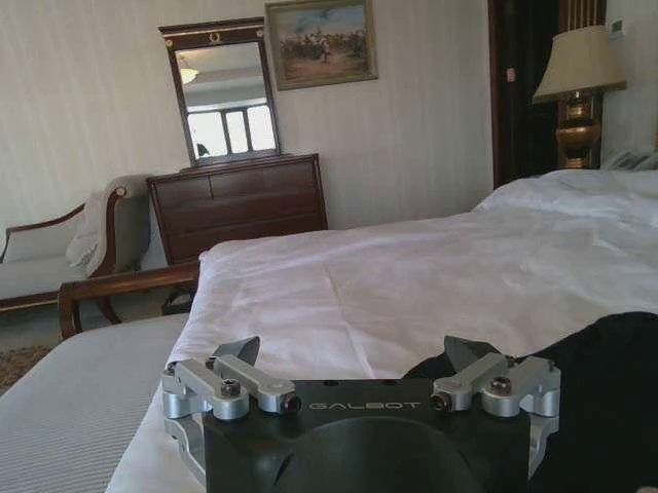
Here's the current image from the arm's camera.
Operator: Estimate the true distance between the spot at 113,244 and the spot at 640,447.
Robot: About 269 centimeters.
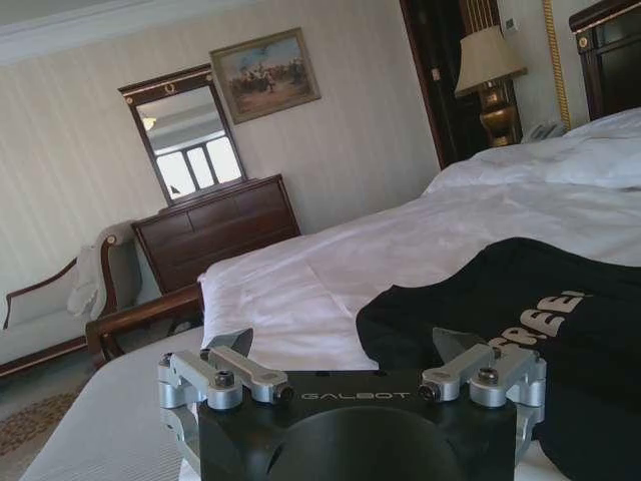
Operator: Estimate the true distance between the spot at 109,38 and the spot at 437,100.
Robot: About 277 centimeters.
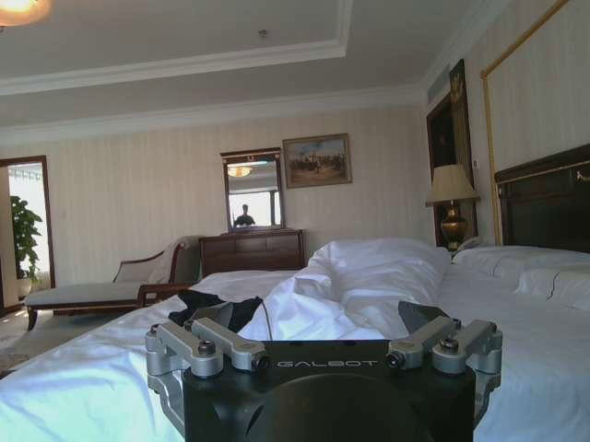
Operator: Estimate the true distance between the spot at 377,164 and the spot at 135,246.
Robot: About 318 centimeters.
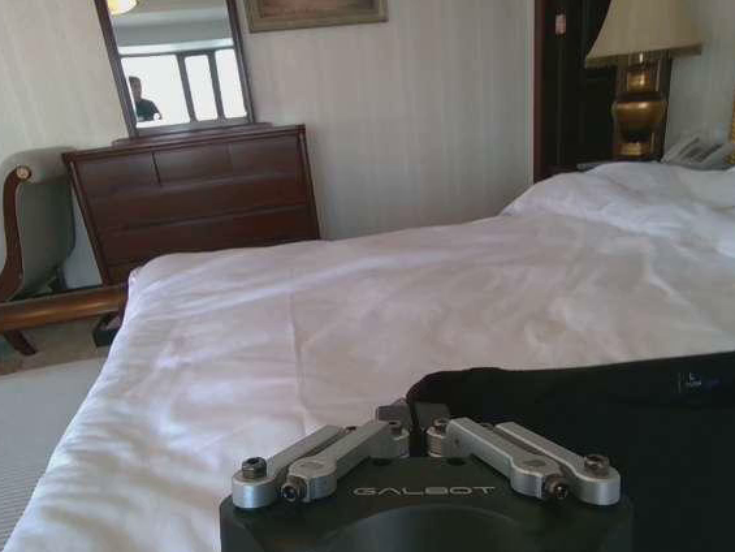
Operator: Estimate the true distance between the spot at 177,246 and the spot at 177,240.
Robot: About 4 centimeters.
